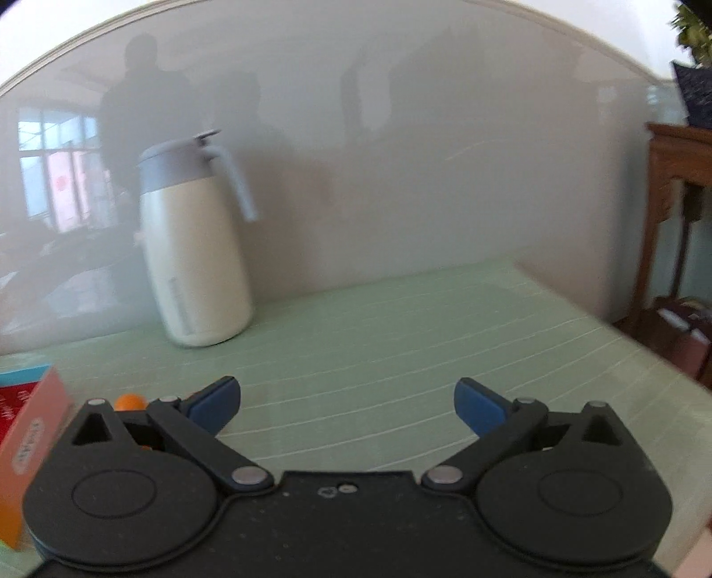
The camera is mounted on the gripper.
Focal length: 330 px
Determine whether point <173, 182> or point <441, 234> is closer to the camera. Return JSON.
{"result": "point <173, 182>"}

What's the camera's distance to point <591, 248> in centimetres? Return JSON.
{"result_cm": 62.3}

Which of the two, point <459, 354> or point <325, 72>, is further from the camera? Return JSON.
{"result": "point <325, 72>"}

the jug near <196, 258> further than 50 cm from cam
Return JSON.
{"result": false}

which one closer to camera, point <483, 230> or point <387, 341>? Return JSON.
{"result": "point <387, 341>"}

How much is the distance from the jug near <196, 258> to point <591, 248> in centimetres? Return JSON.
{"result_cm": 80.1}

